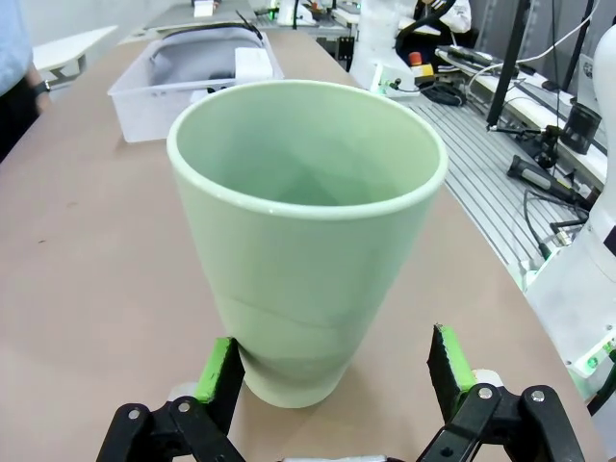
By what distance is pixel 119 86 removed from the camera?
365mm

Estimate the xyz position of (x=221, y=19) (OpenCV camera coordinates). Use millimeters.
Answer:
(-429, -1069, 1458)

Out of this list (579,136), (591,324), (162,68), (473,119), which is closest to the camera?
(591,324)

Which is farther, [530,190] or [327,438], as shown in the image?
[530,190]

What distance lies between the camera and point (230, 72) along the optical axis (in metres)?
0.519

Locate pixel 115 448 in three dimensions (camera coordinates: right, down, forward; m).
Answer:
(-0.055, 0.060, 0.075)

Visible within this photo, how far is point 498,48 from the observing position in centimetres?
284.8

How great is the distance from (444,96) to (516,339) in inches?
36.06

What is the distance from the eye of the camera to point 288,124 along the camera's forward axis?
13.2cm

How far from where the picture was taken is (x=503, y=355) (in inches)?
8.88

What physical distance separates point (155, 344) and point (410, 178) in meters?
0.193

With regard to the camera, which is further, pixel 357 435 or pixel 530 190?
pixel 530 190

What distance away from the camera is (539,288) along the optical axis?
39.0 centimetres

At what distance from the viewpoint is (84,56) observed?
90.7 centimetres

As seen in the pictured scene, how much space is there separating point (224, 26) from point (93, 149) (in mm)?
292

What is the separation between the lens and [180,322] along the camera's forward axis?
0.747 feet

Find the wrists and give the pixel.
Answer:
(42, 88)

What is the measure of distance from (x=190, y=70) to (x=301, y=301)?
539mm
